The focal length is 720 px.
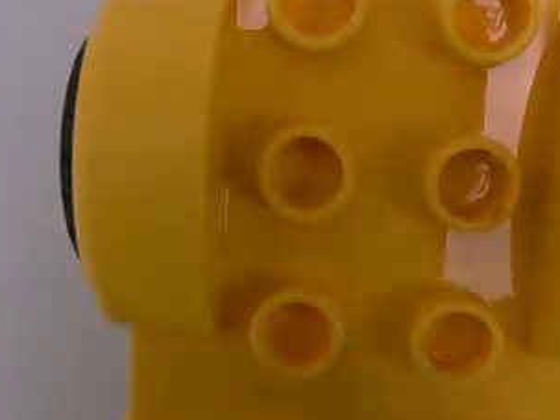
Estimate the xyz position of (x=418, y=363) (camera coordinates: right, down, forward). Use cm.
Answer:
(1.3, 1.5, 6.7)

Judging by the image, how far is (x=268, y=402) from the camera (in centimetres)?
7.2

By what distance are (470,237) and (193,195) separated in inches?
1.06

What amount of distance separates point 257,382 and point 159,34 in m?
0.034

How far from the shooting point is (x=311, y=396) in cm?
7.1

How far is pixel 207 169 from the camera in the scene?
0.062 m

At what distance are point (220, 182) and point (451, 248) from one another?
23mm

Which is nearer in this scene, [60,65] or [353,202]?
[353,202]

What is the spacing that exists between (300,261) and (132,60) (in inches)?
0.93

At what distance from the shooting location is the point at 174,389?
0.073 meters

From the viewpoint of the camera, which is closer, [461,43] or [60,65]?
[461,43]

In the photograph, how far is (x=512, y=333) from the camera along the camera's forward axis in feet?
0.229

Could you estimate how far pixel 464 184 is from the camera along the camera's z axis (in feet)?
0.220

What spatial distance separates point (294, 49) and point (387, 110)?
0.033 ft

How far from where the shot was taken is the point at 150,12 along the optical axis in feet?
0.211

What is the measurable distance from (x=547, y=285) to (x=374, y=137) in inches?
0.84

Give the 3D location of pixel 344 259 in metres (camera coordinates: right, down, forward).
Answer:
(0.006, 0.005, 0.069)

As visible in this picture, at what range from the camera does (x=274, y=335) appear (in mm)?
69

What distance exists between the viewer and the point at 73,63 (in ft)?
0.325

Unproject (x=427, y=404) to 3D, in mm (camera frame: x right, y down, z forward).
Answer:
(15, 20, 71)
